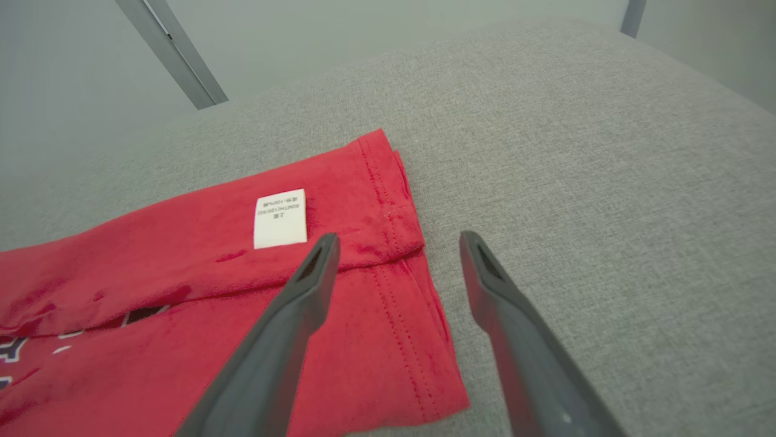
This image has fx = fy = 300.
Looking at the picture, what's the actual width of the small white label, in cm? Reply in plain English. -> Side to side, the width of the small white label is about 2.7 cm.
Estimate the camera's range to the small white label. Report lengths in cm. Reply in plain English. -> The distance between the lens and the small white label is 15.5 cm.
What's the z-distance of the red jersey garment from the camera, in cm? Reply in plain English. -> Seen from the camera, the red jersey garment lies at a depth of 16.0 cm.
